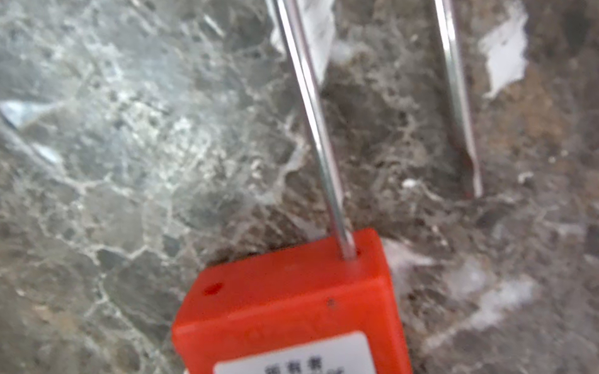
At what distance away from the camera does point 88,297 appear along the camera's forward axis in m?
0.097

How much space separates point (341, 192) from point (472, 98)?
30 mm

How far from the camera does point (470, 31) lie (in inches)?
2.91

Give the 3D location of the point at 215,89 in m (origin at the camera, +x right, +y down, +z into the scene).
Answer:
(-0.015, -0.017, 0.080)

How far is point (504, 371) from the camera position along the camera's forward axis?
9.8 cm

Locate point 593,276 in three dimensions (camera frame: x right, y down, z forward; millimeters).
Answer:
(64, 18, 89)

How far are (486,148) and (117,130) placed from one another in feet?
0.236

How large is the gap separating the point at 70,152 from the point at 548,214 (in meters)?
0.097

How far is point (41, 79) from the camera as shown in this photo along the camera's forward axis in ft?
0.266

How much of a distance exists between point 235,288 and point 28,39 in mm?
57

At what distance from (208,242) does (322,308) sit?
0.101ft

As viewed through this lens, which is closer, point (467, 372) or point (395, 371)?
point (395, 371)

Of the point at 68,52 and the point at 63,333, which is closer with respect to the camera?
the point at 68,52

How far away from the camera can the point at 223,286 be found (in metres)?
0.082

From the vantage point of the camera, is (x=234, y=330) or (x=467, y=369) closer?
(x=234, y=330)

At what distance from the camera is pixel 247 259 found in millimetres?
89

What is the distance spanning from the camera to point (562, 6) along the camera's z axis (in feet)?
0.235

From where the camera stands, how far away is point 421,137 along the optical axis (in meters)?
0.081

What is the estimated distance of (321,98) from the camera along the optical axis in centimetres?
8.0

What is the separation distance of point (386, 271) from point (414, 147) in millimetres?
24

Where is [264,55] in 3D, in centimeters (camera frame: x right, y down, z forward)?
(-0.6, -2.3, 7.7)
